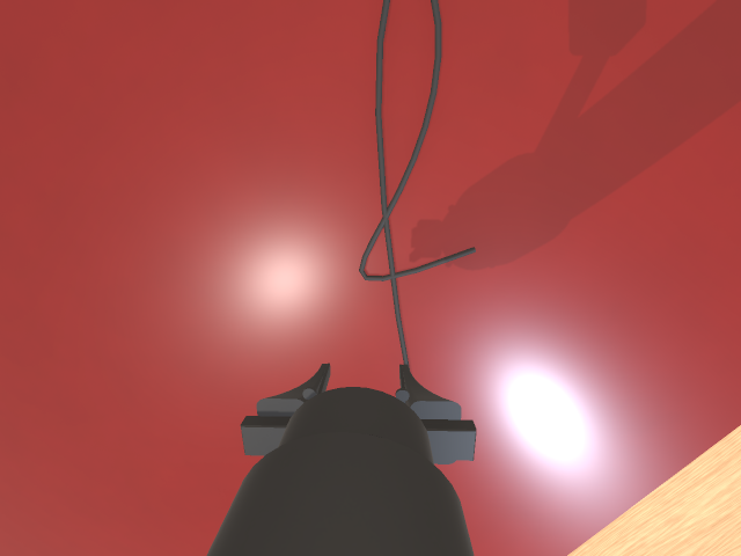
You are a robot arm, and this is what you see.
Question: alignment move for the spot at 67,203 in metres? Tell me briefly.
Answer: You'd go 0.275 m to the left and 0.084 m up.

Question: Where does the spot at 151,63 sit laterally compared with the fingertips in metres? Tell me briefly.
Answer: My estimate is 0.172 m to the left.

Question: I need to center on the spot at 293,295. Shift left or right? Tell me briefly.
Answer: left

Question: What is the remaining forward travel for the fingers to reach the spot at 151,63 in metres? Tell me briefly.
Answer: Still 0.118 m.

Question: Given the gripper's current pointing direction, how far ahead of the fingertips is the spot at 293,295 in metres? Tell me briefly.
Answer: Still 0.118 m.

